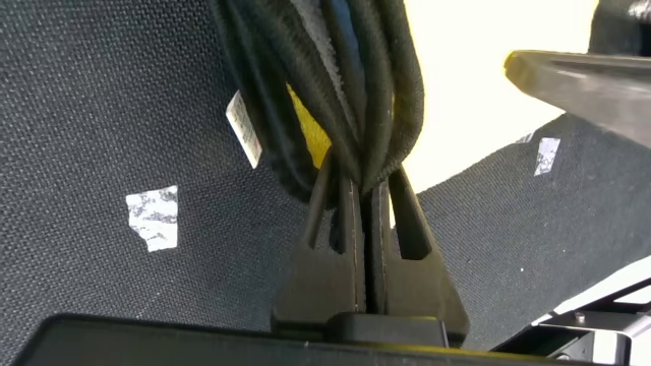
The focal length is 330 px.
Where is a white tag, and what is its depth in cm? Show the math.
Position in the image: (242, 128)
Endpoints: (231, 98), (257, 166)
Apparent size = sqrt((257 - 231)^2 + (166 - 98)^2) = 73 px
Real size: about 2.7 cm
Depth = focal length * real size / apparent size = 330 * 2.7 / 73 = 12.2 cm
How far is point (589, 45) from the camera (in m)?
0.195
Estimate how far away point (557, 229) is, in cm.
26.2
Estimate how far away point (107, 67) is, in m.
0.097
